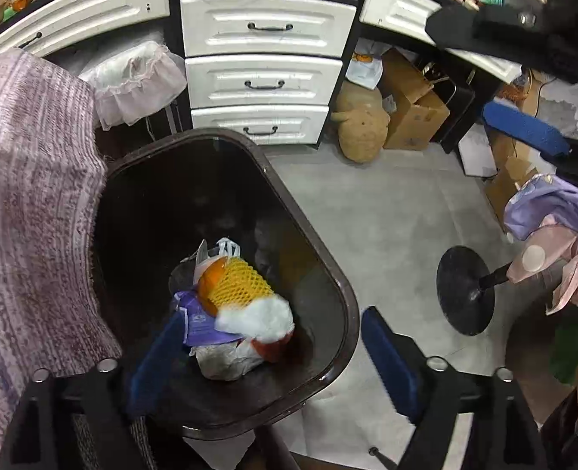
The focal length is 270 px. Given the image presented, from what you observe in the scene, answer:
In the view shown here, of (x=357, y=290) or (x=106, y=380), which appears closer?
(x=106, y=380)

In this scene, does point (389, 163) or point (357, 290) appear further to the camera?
point (389, 163)

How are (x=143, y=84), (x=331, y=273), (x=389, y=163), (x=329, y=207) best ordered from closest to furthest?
(x=331, y=273) → (x=143, y=84) → (x=329, y=207) → (x=389, y=163)

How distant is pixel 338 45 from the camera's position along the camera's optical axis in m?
0.58

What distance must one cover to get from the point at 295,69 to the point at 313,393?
0.73m

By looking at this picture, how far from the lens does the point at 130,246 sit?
32.3 centimetres

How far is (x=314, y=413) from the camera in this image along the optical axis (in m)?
0.63

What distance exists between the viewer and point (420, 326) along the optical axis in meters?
0.78

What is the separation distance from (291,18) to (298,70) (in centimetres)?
16.5

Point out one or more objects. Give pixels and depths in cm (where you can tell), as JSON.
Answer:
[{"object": "plush toy", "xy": [360, 123], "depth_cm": 84.9}, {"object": "dark brown trash bin", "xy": [341, 291], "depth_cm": 22.9}, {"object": "mauve striped cloth", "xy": [1, 218]}, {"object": "purple wrapper", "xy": [196, 322], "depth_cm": 38.4}, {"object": "crumpled white bag", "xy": [224, 360], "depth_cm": 37.5}]

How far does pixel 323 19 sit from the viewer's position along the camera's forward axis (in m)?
0.50

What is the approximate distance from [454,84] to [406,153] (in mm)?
419

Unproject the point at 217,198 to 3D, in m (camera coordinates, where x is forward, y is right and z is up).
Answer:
(0.375, -0.105, 0.054)

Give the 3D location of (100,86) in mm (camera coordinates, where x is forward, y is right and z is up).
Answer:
(470, -473, 387)

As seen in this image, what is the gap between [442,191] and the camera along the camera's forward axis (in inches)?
41.51

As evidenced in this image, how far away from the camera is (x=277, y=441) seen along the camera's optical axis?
0.703 ft

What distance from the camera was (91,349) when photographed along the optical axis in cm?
8.2

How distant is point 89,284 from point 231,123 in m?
0.76
